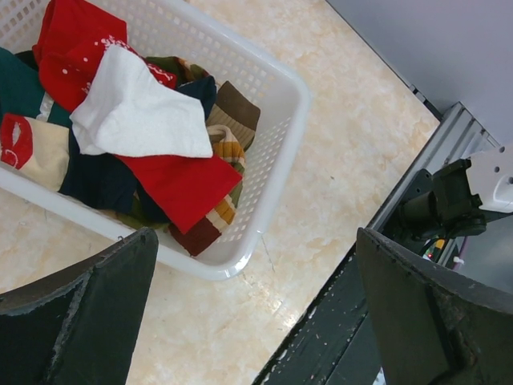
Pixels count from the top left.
**Question:** Swinging the camera left or right would put the white sock @ x=138, y=116 closer to the centre of view. Which is it?
A. right B. left
**Answer:** B. left

**Question:** If the camera were rotated 180 degrees about its viewing axis, would the red sock @ x=182, y=184 appear to the right of the gripper?
A. yes B. no
**Answer:** A. yes

